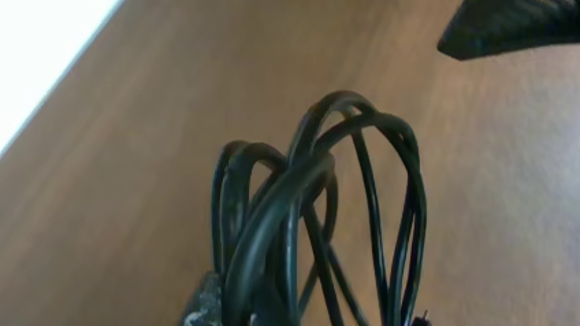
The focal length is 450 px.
Query: The surface at <550, 237> vs the surface at <162, 214>, which is nearer the lens?
Result: the surface at <550, 237>
Query: Is the camera more than 22 inches away from the surface at <92, 221>? Reply YES or NO.
Result: NO
Query: For this image, determine the depth of the surface at <471, 52>. (in inches)
Result: about 7.4 inches
Query: From the surface at <545, 82>, how far is the surface at <162, 214> (inches)?
Result: about 14.2 inches
